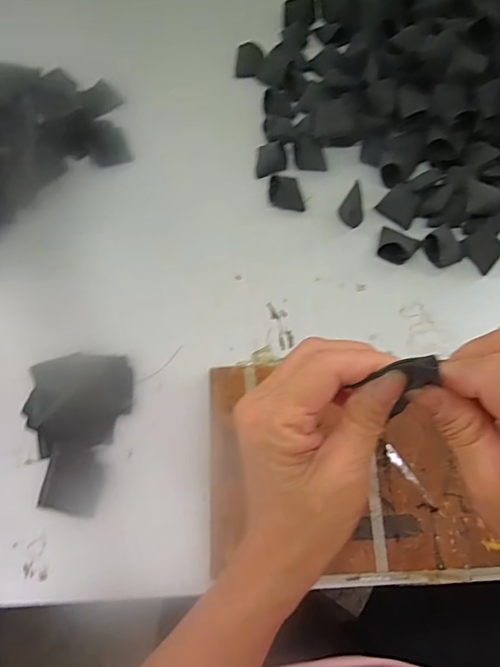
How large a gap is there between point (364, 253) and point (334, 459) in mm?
342

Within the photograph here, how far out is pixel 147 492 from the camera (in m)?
0.403

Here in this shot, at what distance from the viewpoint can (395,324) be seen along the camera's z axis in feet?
1.516

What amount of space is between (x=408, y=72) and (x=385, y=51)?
61mm

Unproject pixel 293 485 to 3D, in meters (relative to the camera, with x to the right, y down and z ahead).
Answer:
(0.018, 0.062, 0.187)

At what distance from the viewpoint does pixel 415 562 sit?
1.195 ft

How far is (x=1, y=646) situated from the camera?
99.5 centimetres

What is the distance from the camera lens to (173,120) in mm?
570

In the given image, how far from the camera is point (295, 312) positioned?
1.532ft

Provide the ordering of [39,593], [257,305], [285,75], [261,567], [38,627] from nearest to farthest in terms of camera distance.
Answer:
[261,567] → [39,593] → [257,305] → [285,75] → [38,627]

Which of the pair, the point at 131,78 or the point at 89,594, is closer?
the point at 89,594

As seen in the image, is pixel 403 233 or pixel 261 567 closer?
pixel 261 567

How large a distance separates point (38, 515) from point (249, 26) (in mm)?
620

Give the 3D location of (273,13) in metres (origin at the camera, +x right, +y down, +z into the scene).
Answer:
(0.032, -0.413, 0.620)

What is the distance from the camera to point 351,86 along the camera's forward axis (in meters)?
0.550

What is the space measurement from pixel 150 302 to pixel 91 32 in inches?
15.05

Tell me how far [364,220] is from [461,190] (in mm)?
102

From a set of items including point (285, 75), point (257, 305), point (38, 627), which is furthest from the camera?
point (38, 627)

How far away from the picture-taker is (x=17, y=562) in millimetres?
375

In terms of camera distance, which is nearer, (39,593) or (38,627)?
(39,593)

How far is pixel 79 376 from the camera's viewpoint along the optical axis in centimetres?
41.9

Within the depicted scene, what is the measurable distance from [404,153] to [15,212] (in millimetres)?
424

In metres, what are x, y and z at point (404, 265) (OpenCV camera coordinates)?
(0.161, -0.071, 0.482)
